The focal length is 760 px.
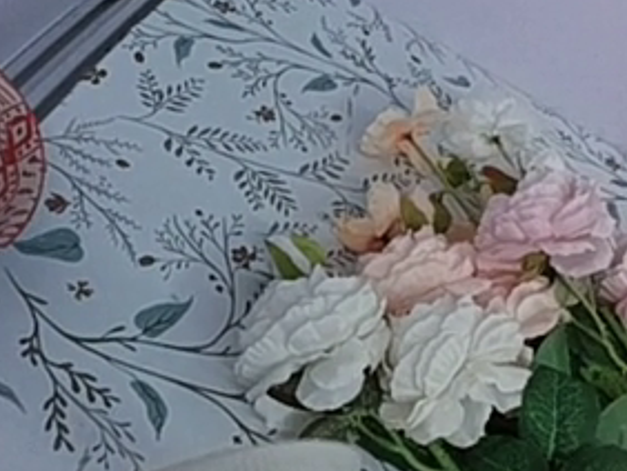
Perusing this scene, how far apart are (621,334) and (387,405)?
0.126 meters

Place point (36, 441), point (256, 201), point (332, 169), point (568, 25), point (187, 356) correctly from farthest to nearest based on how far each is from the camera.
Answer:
point (568, 25)
point (332, 169)
point (256, 201)
point (187, 356)
point (36, 441)

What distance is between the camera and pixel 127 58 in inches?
17.24

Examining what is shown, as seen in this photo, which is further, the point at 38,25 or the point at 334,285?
the point at 38,25

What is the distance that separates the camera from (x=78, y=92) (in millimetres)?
403

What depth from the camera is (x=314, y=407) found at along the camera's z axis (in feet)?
0.993

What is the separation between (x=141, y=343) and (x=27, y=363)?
5.2 centimetres

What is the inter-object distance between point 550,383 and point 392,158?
0.680 ft

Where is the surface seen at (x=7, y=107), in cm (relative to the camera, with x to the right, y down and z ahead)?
(-13.8, -5.5, 32.0)

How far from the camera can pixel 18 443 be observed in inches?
10.85

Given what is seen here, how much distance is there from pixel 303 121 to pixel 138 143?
0.113 metres

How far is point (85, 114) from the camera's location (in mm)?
396

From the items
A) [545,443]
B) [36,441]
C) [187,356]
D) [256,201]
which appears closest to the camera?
[36,441]

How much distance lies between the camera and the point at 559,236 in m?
0.331

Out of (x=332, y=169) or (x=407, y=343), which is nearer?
(x=407, y=343)

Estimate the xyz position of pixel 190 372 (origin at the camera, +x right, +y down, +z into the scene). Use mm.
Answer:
(-54, 61, 329)

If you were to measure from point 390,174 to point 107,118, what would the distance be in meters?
0.176

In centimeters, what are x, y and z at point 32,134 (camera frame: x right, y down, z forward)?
(-12.4, -4.3, 31.6)

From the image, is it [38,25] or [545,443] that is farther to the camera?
[38,25]

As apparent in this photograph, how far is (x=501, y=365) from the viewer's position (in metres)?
0.319

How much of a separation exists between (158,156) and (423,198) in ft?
0.477

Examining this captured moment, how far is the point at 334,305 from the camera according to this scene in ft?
1.010

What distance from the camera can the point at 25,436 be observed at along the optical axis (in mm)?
278
